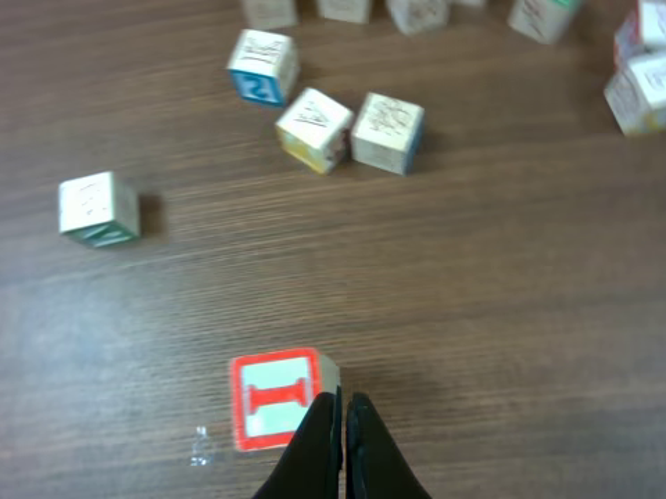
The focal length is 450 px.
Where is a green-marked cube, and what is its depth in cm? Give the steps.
Position in the image: (99, 201)
Edges: (97, 174), (100, 246)
Span in the image = sqrt((100 - 97)**2 + (246 - 174)**2) = 72 px
Actual span ~ 4.2 cm
Distance from the camera = focal length * actual span / span in the image = 450 * 4.2 / 72 = 26.2 cm
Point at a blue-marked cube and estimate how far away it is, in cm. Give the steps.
Position in the image: (265, 68)
Edges: (257, 101), (270, 33)
Span in the image = sqrt((270 - 257)**2 + (101 - 33)**2) = 69 px
Actual span ~ 4.1 cm
Distance from the camera = focal length * actual span / span in the image = 450 * 4.1 / 69 = 26.7 cm
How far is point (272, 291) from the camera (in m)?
0.252
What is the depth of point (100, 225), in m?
0.242
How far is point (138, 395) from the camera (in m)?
0.239
